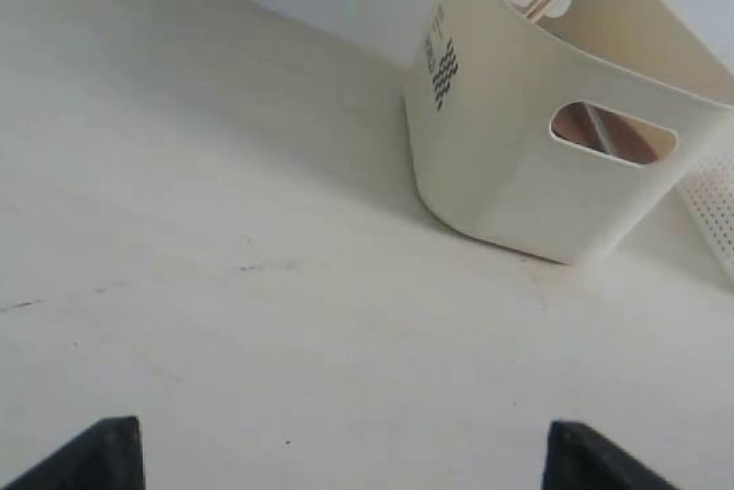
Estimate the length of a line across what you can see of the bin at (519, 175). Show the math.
True size: about 21.3 cm
Opposite edges: (407, 132), (727, 132)
Size in the image = 727 - 407 = 320 px
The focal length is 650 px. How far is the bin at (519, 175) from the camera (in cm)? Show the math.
Distance from the camera = focal length * true size / size in the image = 650 * 21.3 / 320 = 43.3 cm
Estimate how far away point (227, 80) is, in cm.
50.1
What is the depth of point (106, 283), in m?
0.321
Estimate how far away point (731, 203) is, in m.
0.569
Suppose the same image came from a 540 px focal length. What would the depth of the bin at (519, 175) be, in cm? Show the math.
Distance from the camera = focal length * true size / size in the image = 540 * 21.3 / 320 = 35.9 cm
